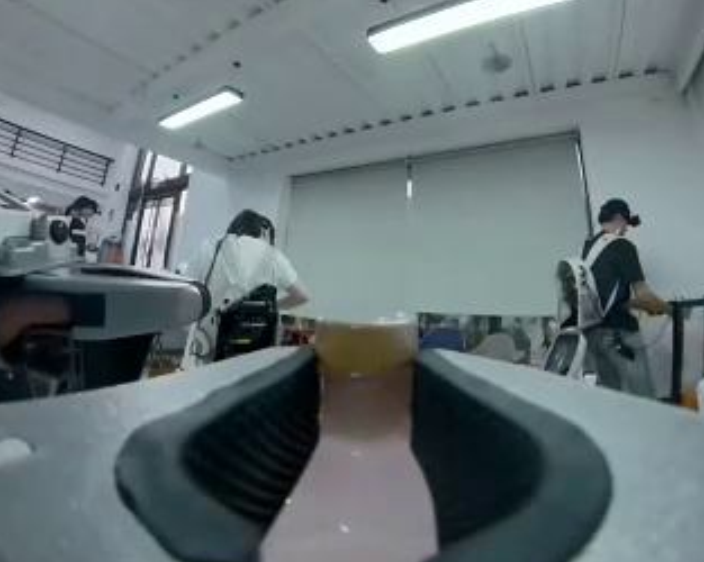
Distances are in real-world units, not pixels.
Input: How far is the point at (248, 176) to the point at (621, 221)?
Output: roughly 15.7 feet
Input: Estimate depth: the point at (390, 225).
Output: roughly 13.2 feet
Input: Need depth of the point at (621, 221) from the camera.
Output: roughly 6.4 feet
